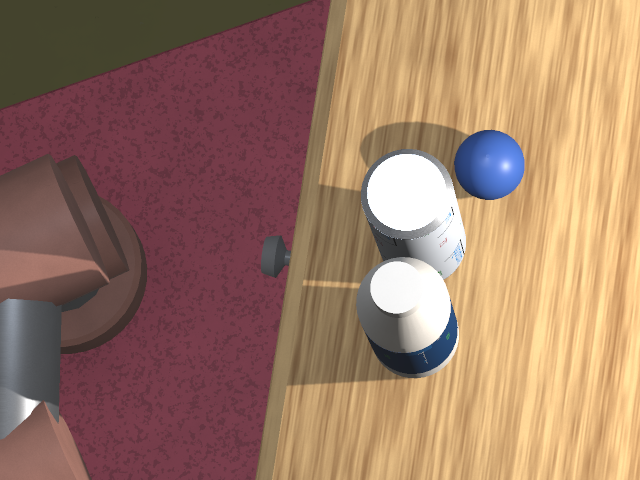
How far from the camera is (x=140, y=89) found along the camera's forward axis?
2247 mm

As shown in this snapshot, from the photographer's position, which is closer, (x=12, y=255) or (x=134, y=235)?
(x=12, y=255)

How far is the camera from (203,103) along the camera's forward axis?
223.9 cm

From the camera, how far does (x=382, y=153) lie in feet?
6.101

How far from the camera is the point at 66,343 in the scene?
2175 mm

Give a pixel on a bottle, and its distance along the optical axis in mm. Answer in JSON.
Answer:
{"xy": [408, 317], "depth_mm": 1712}

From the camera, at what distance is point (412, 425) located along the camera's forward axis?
5.970 feet

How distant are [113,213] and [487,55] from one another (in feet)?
1.386

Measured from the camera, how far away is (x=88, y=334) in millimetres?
2173

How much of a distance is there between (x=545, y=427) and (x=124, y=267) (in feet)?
1.324

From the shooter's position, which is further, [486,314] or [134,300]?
[134,300]

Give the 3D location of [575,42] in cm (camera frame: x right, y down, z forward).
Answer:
(15.8, -12.2, 186.3)

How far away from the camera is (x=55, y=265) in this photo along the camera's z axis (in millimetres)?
1838

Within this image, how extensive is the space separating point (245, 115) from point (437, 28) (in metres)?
0.384

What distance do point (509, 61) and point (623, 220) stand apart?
12.3 centimetres

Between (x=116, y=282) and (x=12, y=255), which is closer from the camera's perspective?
(x=12, y=255)

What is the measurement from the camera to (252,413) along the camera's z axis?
2.183m

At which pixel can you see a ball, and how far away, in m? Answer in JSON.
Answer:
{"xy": [489, 164], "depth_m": 1.807}

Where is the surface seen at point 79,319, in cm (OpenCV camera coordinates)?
(-17.4, 5.7, 217.6)
